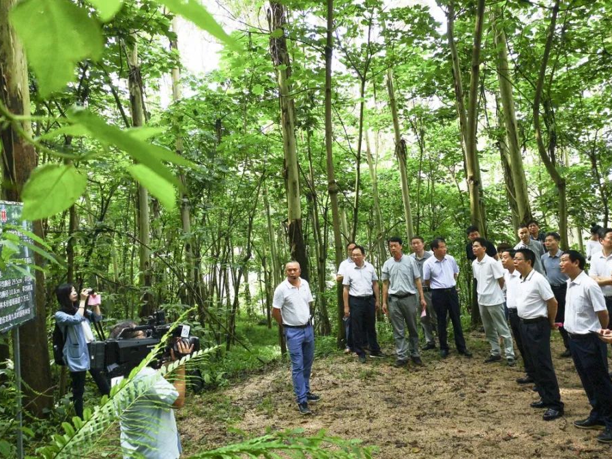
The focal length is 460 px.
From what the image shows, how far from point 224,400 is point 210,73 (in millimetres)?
5512

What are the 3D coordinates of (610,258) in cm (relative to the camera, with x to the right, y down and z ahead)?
(358, 34, 533)

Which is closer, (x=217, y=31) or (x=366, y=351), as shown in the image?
(x=217, y=31)

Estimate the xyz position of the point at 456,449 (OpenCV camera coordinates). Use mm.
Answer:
(1264, 1847, 3812)

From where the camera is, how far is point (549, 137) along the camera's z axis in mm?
7159

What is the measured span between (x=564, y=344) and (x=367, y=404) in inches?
130

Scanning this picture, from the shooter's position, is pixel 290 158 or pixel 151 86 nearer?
pixel 290 158

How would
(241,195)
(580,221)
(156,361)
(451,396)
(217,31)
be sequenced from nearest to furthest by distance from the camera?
(217,31) < (156,361) < (451,396) < (241,195) < (580,221)

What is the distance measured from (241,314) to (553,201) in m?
14.4

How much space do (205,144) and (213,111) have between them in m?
0.64

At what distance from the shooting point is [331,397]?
5.40m

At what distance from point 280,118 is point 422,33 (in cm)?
250

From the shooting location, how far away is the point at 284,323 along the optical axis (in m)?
5.02

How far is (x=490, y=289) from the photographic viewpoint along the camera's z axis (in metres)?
5.93

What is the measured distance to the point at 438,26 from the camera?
21.3ft

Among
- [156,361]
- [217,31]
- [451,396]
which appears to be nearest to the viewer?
[217,31]

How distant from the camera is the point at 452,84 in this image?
7847 mm

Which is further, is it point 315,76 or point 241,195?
point 241,195

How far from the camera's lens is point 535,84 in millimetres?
7689

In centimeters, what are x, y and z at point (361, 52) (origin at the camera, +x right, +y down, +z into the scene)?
(87, -275, 707)

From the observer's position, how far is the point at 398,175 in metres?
13.8

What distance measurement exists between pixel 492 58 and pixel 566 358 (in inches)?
171

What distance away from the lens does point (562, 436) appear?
386 centimetres
